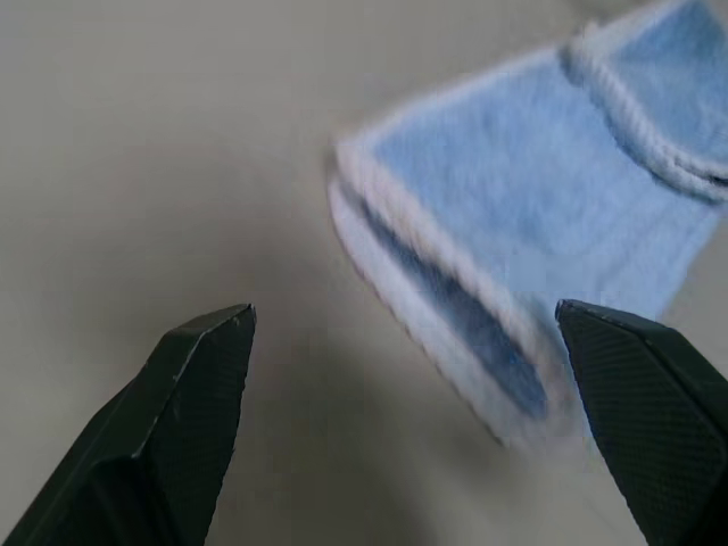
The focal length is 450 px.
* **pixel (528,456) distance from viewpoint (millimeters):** 113
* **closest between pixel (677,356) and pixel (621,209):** pixel (677,356)
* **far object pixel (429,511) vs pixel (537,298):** pixel (537,298)
